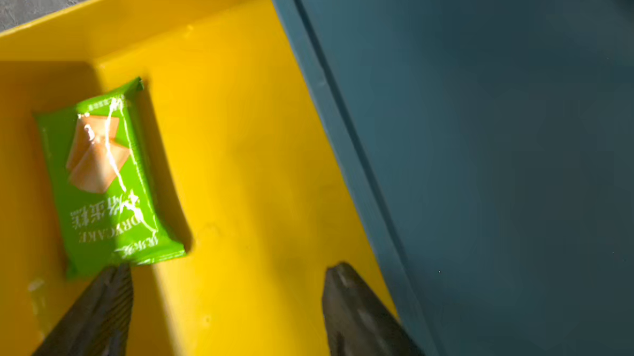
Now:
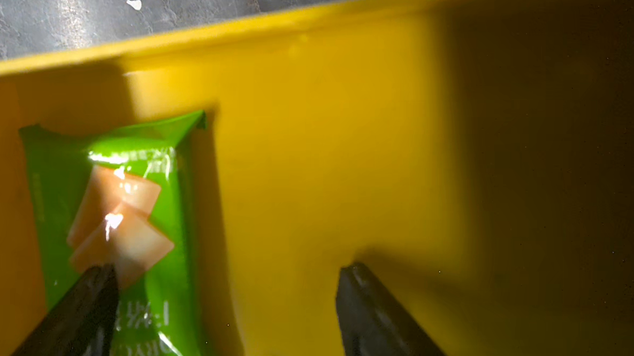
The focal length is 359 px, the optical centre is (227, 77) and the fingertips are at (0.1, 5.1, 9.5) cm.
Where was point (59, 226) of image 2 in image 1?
[60, 160]
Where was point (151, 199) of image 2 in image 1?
[114, 128]
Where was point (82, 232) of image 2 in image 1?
[75, 159]
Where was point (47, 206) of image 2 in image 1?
[52, 148]
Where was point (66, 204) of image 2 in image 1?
[63, 145]
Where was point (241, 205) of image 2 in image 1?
[172, 131]
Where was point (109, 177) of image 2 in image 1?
[88, 121]
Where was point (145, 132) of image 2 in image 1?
[102, 94]
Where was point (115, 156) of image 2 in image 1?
[90, 107]
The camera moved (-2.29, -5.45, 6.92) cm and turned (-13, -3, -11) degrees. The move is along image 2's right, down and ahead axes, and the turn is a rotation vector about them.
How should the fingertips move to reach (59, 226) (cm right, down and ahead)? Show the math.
Match in image 1: (60, 160)
Lens distortion: small
Without the rotation = (60, 160) rotated by (13, 3, 11) degrees = (80, 47)
Parallax in y = 47 - 226 = -179 px
Pixels from centre = 47 - 77 = -30 px
Depth = (focal length * move down - pixels from centre * move ahead) / parallax = (359 * (-5.45) - (-30) * 6.92) / (-179) = (-1956.55 - (-207.6)) / (-179) = -1748.95 / (-179) = 9.8 cm
Right of the camera ≈ -4.6 cm
Down from the camera ≈ 3.8 cm
From the fingertips = (right, down, depth) - fingertips = (-4.6, 3.8, 9.8) - (0.1, 5.1, 9.5) = (-4.7, -1.3, 0.3) cm
Between the fingers? maybe
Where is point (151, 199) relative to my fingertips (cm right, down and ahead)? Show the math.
Match in image 1: (114, 128)
Lens distortion: small
Without the rotation = (114, 128) rotated by (13, 3, 11) degrees = (135, 26)
Parallax in y = 26 - 199 = -173 px
Pixels from centre = 26 - 77 = -51 px
Depth = (focal length * move down - pixels from centre * move ahead) / parallax = (359 * (-5.45) - (-51) * 6.92) / (-173) = (-1956.55 - (-352.92)) / (-173) = -1603.63 / (-173) = 9.3 cm
Right of the camera ≈ -2.0 cm
Down from the camera ≈ 3.0 cm
From the fingertips = (right, down, depth) - fingertips = (-2.0, 3.0, 9.3) - (0.1, 5.1, 9.5) = (-2.1, -2.1, -0.2) cm
Between the fingers? no
